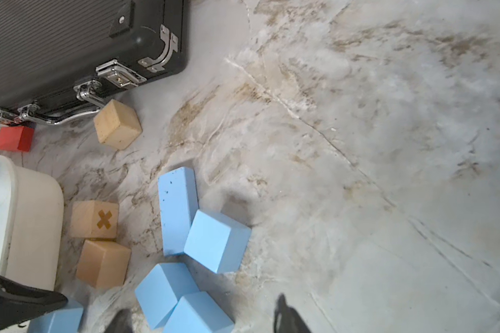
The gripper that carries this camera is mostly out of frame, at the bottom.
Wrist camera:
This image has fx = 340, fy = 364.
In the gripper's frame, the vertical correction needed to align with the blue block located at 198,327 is 113 millimetres down.
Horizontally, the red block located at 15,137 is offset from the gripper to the left.
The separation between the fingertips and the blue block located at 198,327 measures 138 millimetres.
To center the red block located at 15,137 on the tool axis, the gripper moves 247 millimetres left and 114 millimetres down.
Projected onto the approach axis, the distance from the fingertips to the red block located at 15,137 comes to 324 millimetres.
